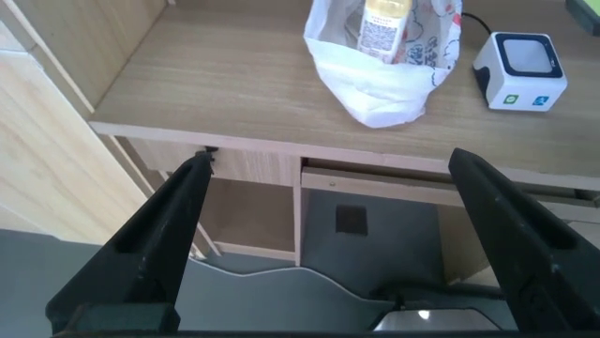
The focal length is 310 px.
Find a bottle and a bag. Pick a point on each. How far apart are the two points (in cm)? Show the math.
Bottle: pixel (386, 34), depth ≈ 40.9 cm
Bag: pixel (382, 90), depth ≈ 41.2 cm
Difference in the image plane ≈ 7.5 cm
Depth difference = 41.2 − 40.9 = 0.3 cm
Distance = √(difference in the image plane² + depth difference²) = √(7.5² + 0.3²) = 7.5 cm
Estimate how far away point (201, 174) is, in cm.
12.1
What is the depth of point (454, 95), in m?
0.49
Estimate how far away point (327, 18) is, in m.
0.47
